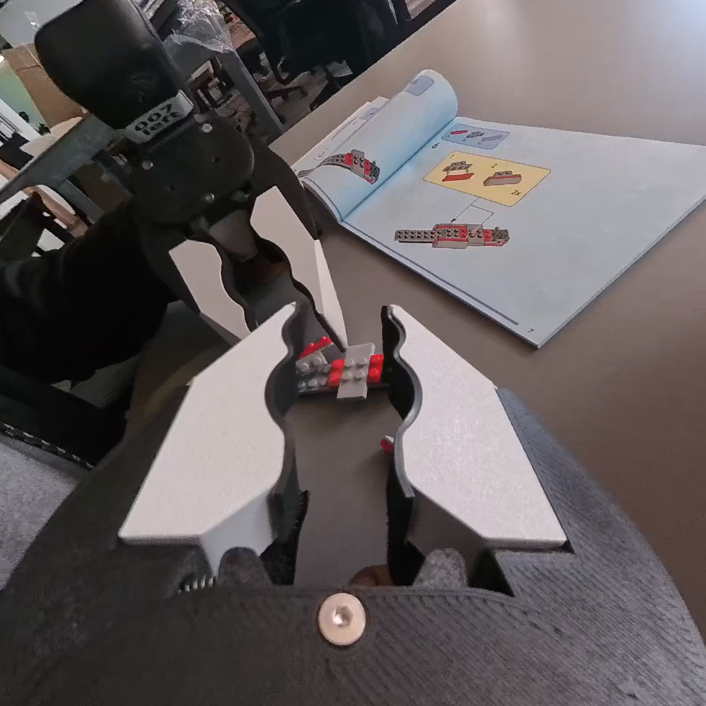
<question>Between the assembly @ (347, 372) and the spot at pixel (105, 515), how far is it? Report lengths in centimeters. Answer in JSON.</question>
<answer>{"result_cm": 15.2}</answer>
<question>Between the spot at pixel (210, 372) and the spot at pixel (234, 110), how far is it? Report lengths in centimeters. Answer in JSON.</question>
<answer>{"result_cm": 516.8}</answer>
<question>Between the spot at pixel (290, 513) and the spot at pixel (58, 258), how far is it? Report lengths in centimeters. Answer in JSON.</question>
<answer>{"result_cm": 31.6}</answer>
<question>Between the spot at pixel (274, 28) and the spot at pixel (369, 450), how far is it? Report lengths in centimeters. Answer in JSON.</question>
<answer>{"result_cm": 290.2}</answer>
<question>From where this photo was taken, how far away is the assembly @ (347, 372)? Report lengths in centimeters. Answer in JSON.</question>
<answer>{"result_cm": 21.2}</answer>
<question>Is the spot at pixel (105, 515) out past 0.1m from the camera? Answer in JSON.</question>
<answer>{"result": false}</answer>
